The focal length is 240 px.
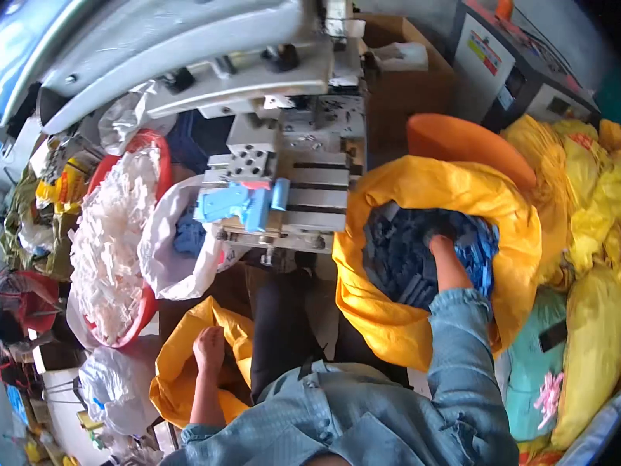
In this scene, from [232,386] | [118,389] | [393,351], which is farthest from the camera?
[232,386]

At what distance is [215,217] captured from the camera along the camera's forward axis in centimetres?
31.6

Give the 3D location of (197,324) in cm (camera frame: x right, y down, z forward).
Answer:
(-36.0, 29.2, 66.4)

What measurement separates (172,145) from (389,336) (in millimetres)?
1229

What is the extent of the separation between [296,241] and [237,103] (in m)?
0.244

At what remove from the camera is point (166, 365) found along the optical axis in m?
0.553

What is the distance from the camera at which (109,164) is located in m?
0.830

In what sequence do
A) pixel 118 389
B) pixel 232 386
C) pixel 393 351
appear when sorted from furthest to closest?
pixel 232 386 > pixel 118 389 > pixel 393 351

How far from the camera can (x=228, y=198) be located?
0.313 m

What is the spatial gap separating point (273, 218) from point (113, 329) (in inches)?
32.94

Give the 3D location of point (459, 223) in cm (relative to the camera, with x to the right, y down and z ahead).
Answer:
(42.2, -3.0, 57.9)

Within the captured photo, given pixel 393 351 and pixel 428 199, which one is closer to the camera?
pixel 393 351

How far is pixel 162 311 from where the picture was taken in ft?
2.581

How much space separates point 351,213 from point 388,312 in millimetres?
209

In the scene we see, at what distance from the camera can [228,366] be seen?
0.993 meters

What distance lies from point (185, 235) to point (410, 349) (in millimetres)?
862

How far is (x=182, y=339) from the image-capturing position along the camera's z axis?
62.2 cm

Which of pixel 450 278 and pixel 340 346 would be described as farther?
pixel 340 346

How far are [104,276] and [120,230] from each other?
0.632 feet

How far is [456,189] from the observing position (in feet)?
1.323

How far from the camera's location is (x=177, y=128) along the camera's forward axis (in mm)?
975

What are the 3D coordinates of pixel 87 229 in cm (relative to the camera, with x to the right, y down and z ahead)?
(-87.1, -2.2, 63.6)
